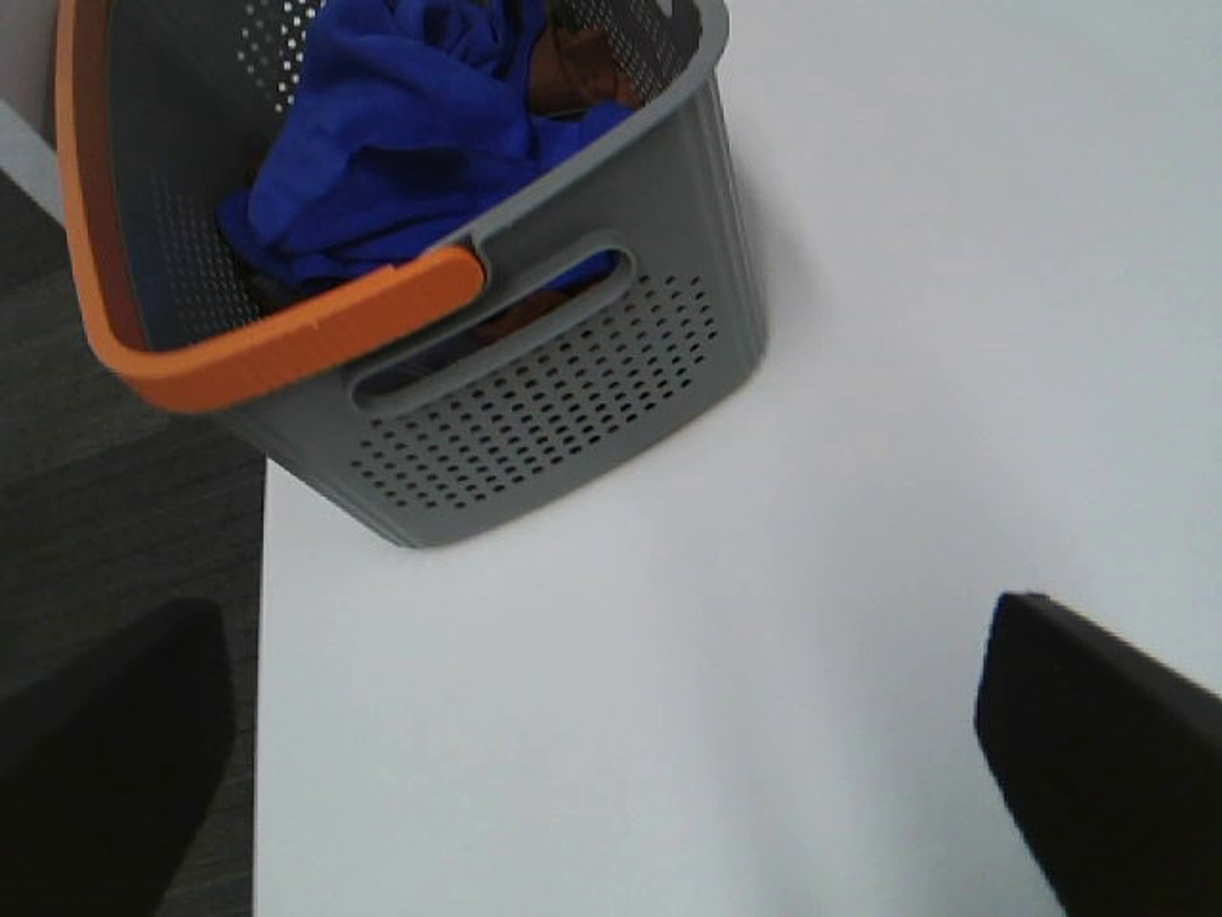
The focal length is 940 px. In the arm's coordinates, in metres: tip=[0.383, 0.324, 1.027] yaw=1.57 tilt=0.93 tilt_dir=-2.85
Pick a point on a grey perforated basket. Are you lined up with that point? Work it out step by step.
Grey perforated basket: pixel (575, 402)
Where the gripper would land if it went straight down: (864, 858)
Error right in the picture ≈ -0.094 m
Error up in the picture ≈ 0.180 m
Picture right, in the arm's axes = (cos(yaw), sin(yaw)) = (cos(1.57), sin(1.57)) = (0.001, 1.000)
Picture up, in the arm's axes = (-sin(yaw), cos(yaw)) = (-1.000, 0.001)
Move = error right × picture right + error up × picture up = -0.094 × (0.001, 1.000) + 0.180 × (-1.000, 0.001) = (-0.180, -0.094) m
New position = tip + move = (0.383, 0.324) + (-0.180, -0.094) = (0.203, 0.230) m
Length of the move = √((-0.180)² + (-0.094)²) = 0.203 m
Lined up (within 0.02 m)? 0.203 ≥ 0.02, so no
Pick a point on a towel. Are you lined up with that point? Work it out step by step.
Towel: pixel (403, 134)
Where the gripper would land if it went straight down: (864, 858)
Error right in the picture ≈ -0.187 m
Error up in the picture ≈ 0.352 m
Picture right, in the arm's axes = (cos(yaw), sin(yaw)) = (cos(1.57), sin(1.57)) = (0.001, 1.000)
Picture up, in the arm's axes = (-sin(yaw), cos(yaw)) = (-1.000, 0.001)
Move = error right × picture right + error up × picture up = -0.187 × (0.001, 1.000) + 0.352 × (-1.000, 0.001) = (-0.352, -0.187) m
New position = tip + move = (0.383, 0.324) + (-0.352, -0.187) = (0.031, 0.137) m
Length of the move = √((-0.352)² + (-0.187)²) = 0.399 m
Lined up (within 0.02 m)? 0.399 ≥ 0.02, so no
